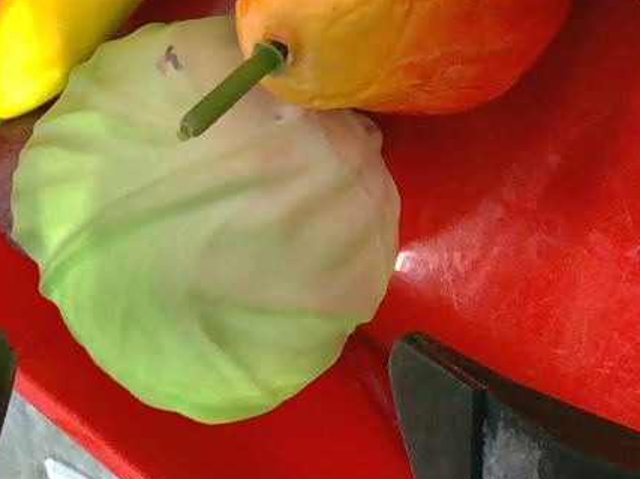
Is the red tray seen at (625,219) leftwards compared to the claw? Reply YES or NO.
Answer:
NO
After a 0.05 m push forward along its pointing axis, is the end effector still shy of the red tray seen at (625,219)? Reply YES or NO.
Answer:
NO
